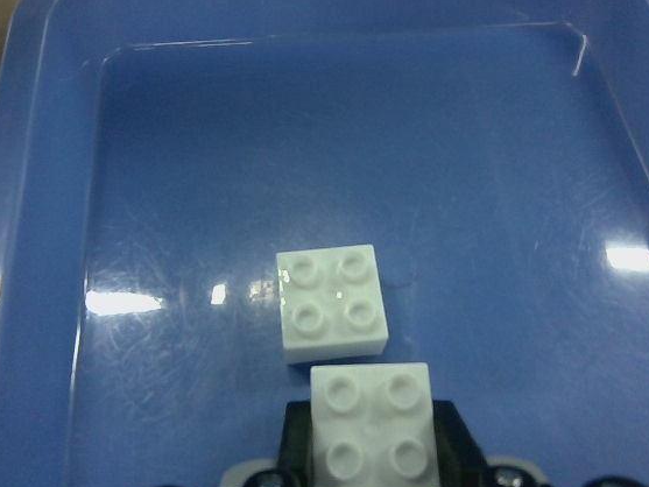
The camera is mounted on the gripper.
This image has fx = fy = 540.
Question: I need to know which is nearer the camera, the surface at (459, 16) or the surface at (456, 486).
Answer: surface at (456, 486)

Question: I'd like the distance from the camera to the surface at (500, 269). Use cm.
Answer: 19.5

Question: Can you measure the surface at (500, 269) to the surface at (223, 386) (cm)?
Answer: 10.5

